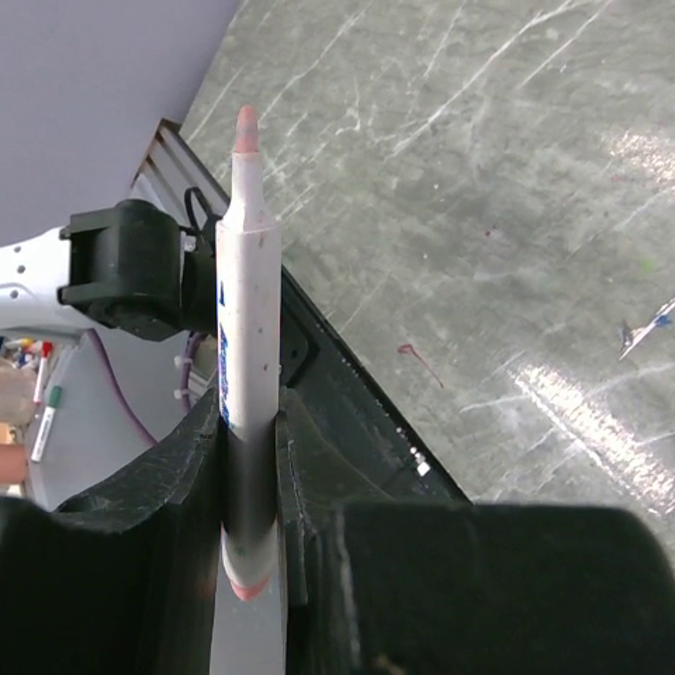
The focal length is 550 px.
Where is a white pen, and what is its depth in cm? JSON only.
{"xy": [249, 235], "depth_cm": 10.1}
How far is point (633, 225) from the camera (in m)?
0.256
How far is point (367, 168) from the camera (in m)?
0.392
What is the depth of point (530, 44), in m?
0.309
